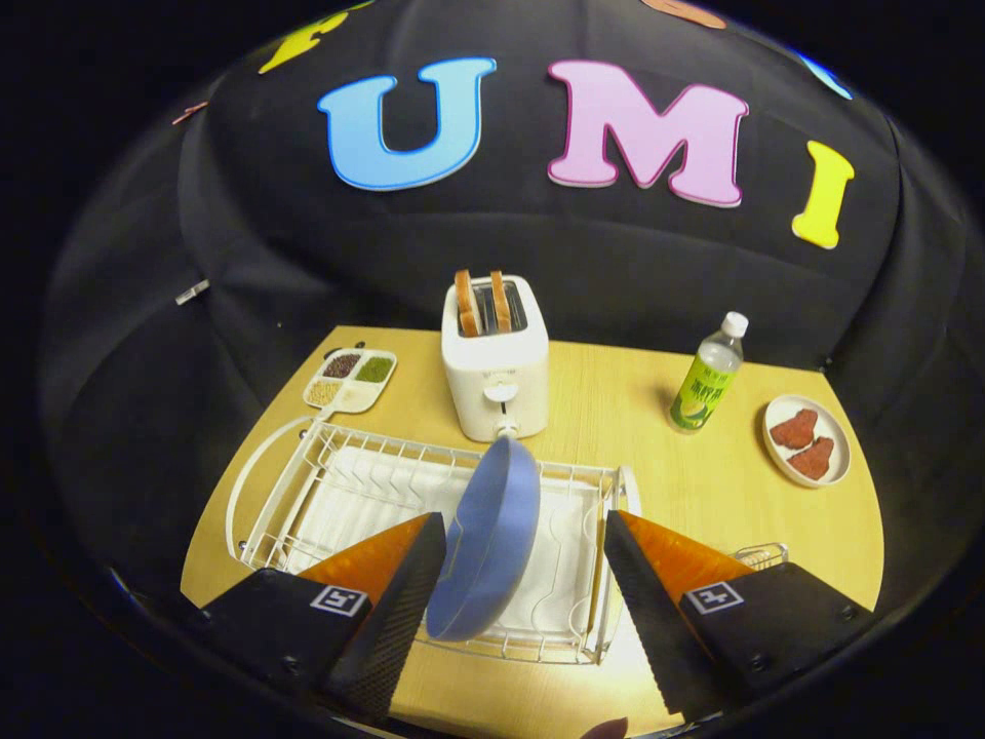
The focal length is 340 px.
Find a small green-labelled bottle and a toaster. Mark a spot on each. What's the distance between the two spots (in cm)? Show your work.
Small green-labelled bottle: at (715, 365), depth ~ 37.8 cm
Toaster: at (497, 362), depth ~ 36.0 cm
Gap across the image ~ 26.8 cm
Depth gap = 37.8 - 36.0 = 1.8 cm
Total distance = sqrt(gap across the image**2 + depth gap**2) = sqrt(26.8**2 + 1.8**2) = 26.9 cm
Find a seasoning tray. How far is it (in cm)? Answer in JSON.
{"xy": [346, 393], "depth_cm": 51.4}
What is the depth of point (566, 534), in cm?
35.1
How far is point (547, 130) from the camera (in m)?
0.383
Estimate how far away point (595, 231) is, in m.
0.524
